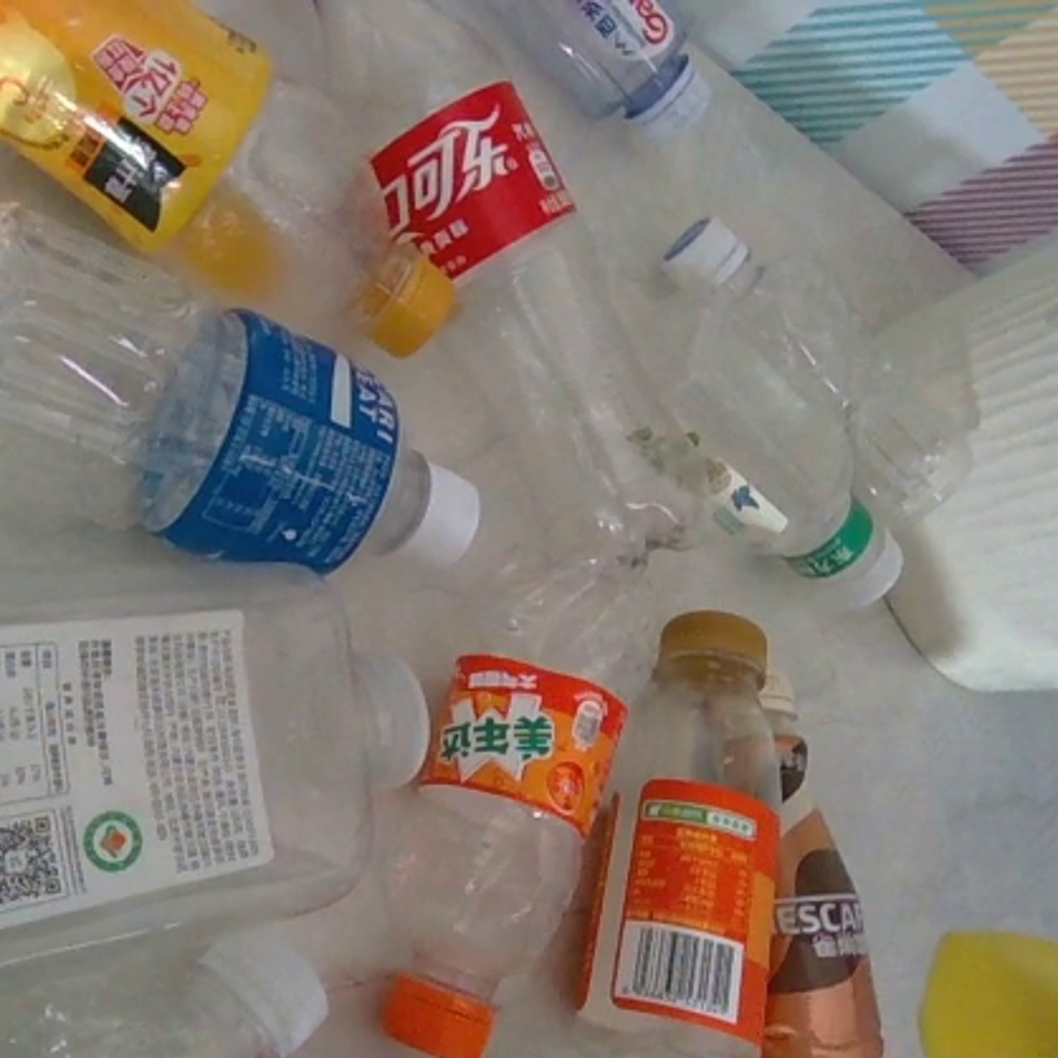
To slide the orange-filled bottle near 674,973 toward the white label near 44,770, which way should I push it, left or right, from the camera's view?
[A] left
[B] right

A

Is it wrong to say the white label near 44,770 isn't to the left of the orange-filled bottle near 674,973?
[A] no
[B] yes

B

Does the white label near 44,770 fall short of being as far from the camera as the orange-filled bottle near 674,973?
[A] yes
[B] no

A

